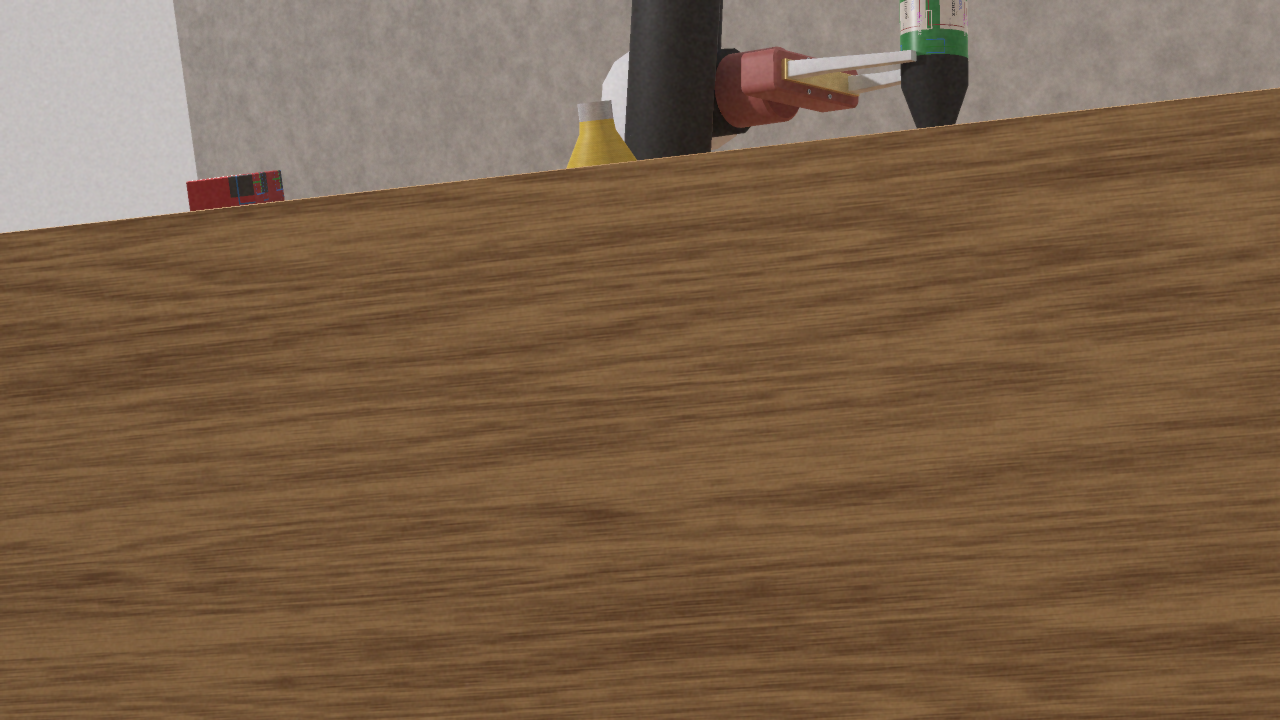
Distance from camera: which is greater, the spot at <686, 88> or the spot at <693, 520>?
Farther: the spot at <686, 88>
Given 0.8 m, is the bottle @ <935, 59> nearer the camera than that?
no
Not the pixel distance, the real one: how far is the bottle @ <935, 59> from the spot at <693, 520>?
Approximately 0.77 m.
